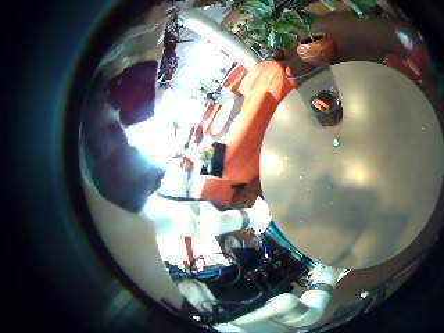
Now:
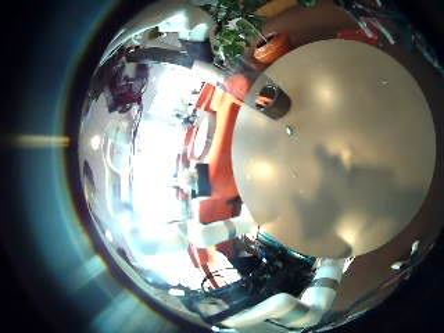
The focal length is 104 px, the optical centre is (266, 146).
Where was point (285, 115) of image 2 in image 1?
[334, 126]
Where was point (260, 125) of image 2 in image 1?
[305, 127]
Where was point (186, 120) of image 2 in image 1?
[209, 95]
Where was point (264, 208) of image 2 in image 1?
[285, 208]
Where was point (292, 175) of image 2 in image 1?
[327, 185]
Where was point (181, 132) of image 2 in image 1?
[201, 106]
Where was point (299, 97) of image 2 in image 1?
[351, 112]
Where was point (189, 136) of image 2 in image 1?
[209, 112]
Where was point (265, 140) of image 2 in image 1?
[307, 143]
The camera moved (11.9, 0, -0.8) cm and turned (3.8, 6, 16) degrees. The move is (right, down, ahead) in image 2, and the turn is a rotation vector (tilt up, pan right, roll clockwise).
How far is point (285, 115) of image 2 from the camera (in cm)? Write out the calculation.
Match in image 1: (334, 126)
Lens distortion: too large to triangulate
Depth ≈ 38.7 cm
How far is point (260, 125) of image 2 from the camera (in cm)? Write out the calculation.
Match in image 1: (305, 127)
Lens distortion: small
With the camera's turn undone = (305, 127) rotated by (-3.8, -6, -16) degrees = (287, 126)
Parallax in x = 287 - 260 = 27 px
Pixels from centre = 287 - 266 = 21 px
Depth = (focal length × move right - pixels from centre × move ahead) / parallax = (104 × 11.9 - 21 × (-0.8)) / 27 = (1237.6 - (-16.8)) / 27 = 1254.4 / 27 = 46.5 cm
